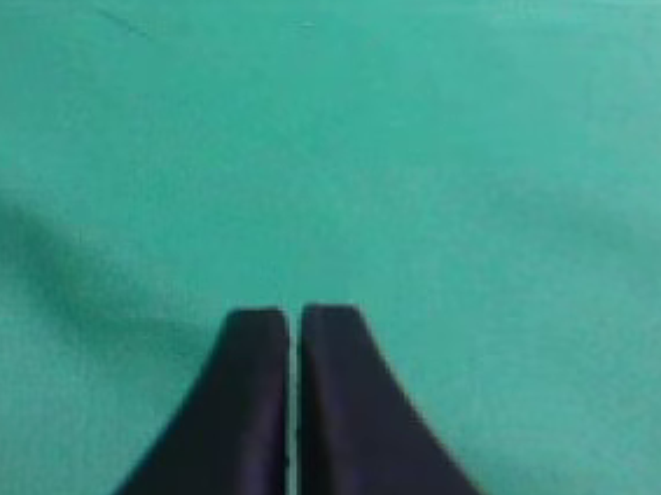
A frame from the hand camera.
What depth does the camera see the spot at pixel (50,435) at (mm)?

259 mm.

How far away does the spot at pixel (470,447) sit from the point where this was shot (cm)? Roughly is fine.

26 cm.

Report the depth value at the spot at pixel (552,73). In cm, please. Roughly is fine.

34 cm.

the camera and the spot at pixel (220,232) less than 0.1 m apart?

No.

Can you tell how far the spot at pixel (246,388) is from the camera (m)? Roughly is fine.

0.10 m.

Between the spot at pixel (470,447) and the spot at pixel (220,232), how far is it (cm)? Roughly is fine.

8 cm.

